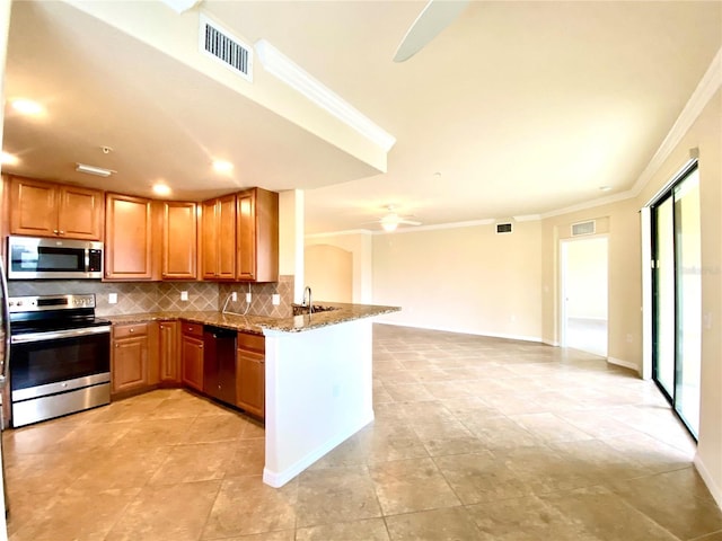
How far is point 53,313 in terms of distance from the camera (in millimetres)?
3381

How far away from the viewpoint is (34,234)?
10.2ft

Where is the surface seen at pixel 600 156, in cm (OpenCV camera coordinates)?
(248, -118, 332)

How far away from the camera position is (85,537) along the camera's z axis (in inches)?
66.9

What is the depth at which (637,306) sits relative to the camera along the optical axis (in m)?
4.50

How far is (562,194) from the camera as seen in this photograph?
488 centimetres

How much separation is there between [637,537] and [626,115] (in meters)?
2.82

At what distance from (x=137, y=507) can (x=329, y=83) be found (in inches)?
112

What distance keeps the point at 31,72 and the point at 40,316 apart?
283cm

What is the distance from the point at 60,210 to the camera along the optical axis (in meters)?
3.28

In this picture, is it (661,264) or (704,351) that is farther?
(661,264)

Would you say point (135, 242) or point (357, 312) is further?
point (135, 242)

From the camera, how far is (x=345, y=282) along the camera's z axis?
33.0 feet

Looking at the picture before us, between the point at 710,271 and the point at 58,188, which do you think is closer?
the point at 710,271

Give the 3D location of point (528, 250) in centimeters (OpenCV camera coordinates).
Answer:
(344, -41, 659)

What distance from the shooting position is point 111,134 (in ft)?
7.21

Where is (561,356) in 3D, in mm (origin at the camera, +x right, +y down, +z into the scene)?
(3342, 1440, 5355)

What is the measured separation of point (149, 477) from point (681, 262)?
194 inches

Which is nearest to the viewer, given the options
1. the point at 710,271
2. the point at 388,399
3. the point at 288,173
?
the point at 710,271

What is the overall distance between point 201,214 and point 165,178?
38.9 inches

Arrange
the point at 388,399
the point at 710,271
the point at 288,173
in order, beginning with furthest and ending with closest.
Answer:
the point at 388,399 → the point at 288,173 → the point at 710,271

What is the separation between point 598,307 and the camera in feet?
30.8

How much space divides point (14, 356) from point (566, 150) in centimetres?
543
